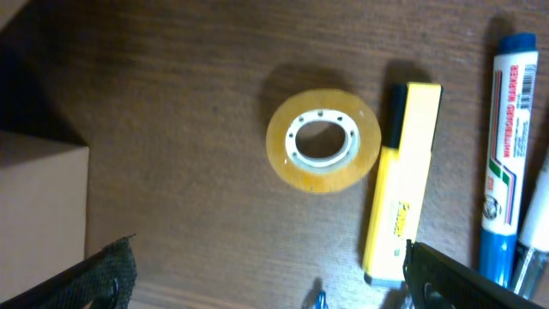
(1) Compute the depth of the blue-capped marker in camera coordinates. Answer in a sentence.
Solution: The blue-capped marker sits about 0.141 meters away.
(2) Depth of pixel (x=339, y=99) from the viewer? Answer in a sentence.
Solution: The camera is 0.137 meters from pixel (x=339, y=99).
(3) The yellow highlighter at (x=399, y=179) from pixel (x=217, y=134), distance? Tell me briefly.
Solution: Approximately 0.103 meters.
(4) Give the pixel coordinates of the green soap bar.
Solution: I don't see a green soap bar.
(5) I need to know which of pixel (x=168, y=196) and pixel (x=328, y=176) is farther from the camera. Answer in a sentence.
Solution: Pixel (x=168, y=196) is more distant.
